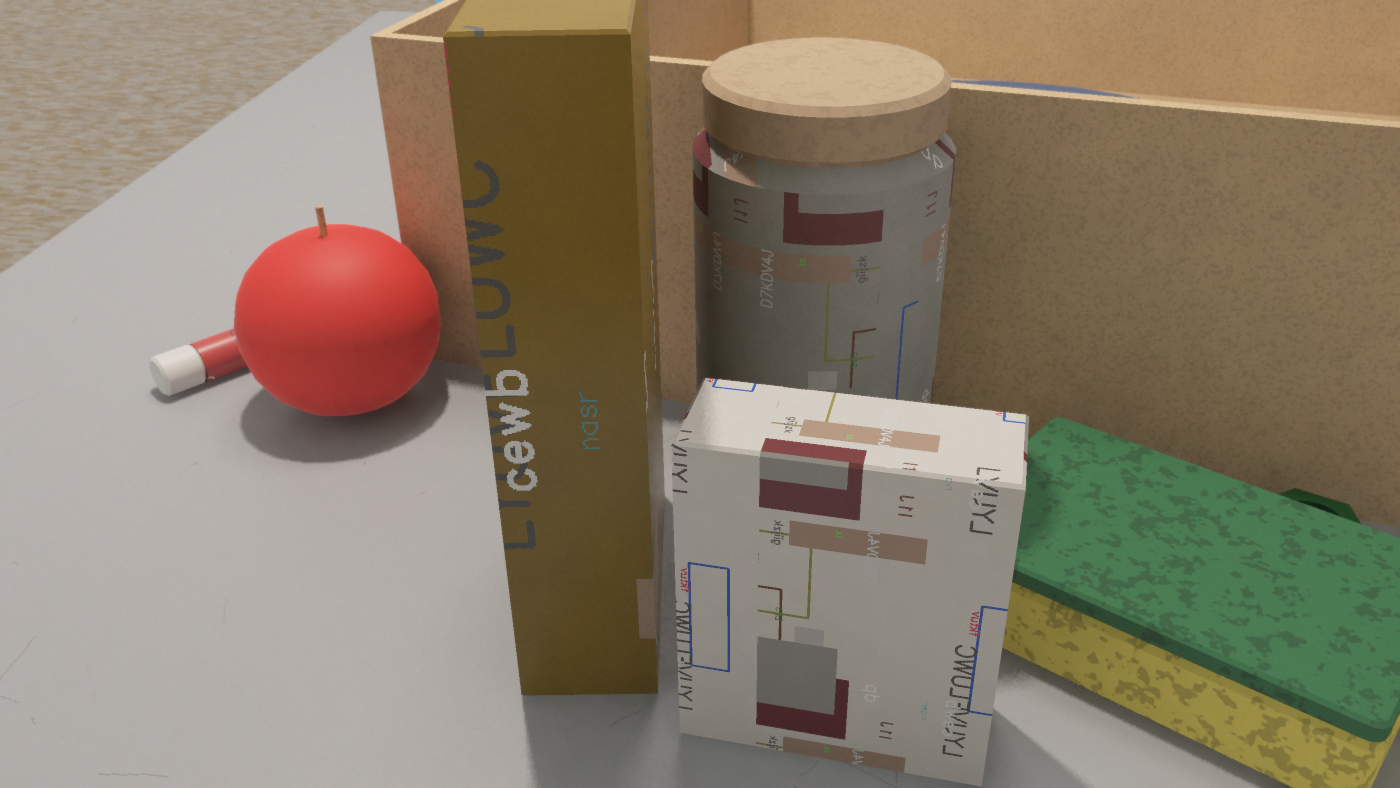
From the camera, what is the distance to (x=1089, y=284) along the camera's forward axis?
0.367 metres

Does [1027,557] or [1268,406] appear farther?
[1268,406]

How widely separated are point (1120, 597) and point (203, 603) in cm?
24.5

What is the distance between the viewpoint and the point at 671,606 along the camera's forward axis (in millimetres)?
346

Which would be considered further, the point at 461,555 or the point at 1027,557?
the point at 461,555

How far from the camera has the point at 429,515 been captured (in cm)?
38.3

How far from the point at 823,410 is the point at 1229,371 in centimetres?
16.0

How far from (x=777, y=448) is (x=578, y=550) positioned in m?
0.062

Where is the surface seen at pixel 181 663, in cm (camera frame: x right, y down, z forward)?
(-13.7, 7.1, 32.9)

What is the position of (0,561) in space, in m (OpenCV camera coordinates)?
(-0.206, 0.049, 0.367)

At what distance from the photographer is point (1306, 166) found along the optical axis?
1.085ft

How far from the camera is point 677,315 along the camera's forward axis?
421mm

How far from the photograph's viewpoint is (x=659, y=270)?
1.359 feet

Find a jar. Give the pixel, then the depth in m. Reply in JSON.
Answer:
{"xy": [822, 217], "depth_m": 0.300}

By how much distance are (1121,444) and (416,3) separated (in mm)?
4433

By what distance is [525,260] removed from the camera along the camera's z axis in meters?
0.254

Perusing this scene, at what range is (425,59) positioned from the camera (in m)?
0.404

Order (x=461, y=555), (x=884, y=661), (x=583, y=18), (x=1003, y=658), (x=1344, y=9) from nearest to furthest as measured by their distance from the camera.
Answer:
(x=583, y=18) < (x=884, y=661) < (x=1003, y=658) < (x=461, y=555) < (x=1344, y=9)
